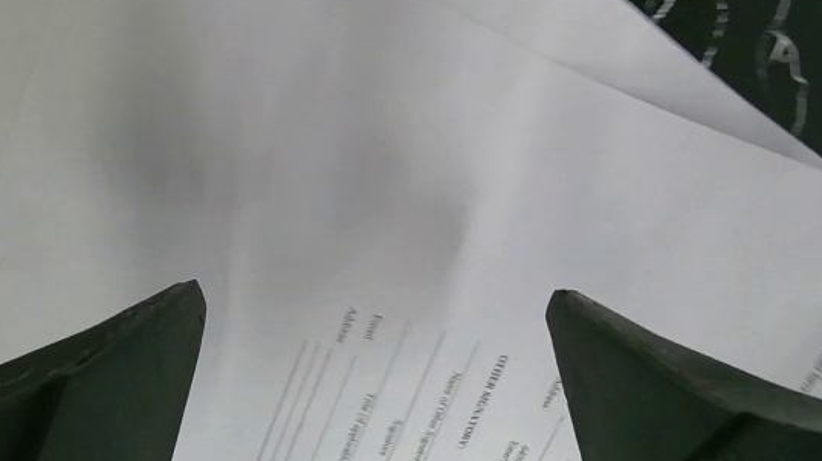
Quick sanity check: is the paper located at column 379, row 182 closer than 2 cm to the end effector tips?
nope
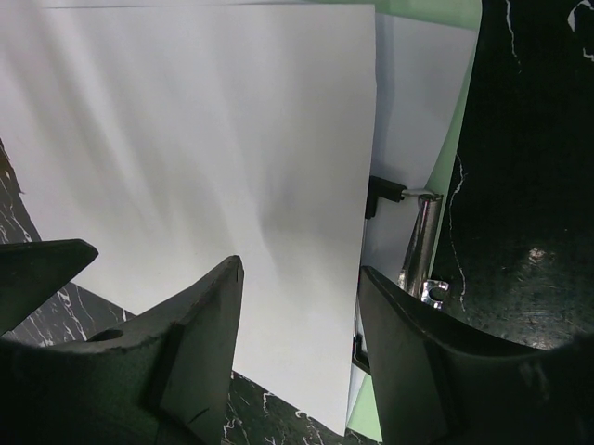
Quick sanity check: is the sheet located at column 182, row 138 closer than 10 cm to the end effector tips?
yep
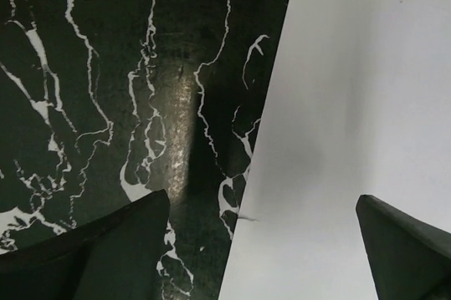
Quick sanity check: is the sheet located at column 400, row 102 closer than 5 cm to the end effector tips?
nope
